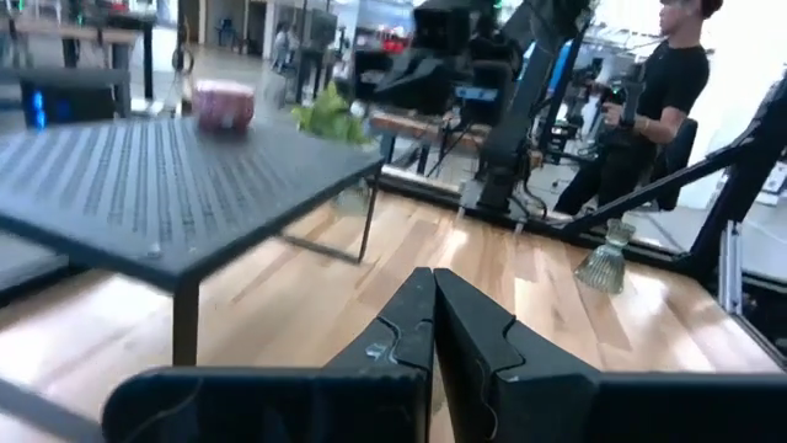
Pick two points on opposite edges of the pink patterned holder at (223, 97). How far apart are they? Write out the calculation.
Real size ≈ 5.8 cm
Edges: (194, 106), (253, 106)
Size in pixels = 253 − 194 = 59 px
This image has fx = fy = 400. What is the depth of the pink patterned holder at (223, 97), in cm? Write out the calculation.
Distance from the camera = focal length × real size / size in pixels = 400 × 5.8 / 59 = 39.3 cm
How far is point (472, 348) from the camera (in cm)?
6.7
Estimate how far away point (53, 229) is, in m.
0.183
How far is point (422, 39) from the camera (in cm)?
43.8
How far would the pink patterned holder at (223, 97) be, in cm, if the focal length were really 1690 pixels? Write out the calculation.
Distance from the camera = focal length × real size / size in pixels = 1690 × 5.8 / 59 = 166.1 cm
